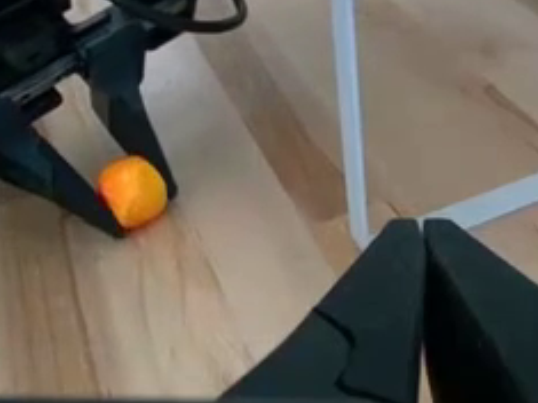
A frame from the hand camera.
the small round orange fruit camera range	12.8 in
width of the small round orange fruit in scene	1.0 in
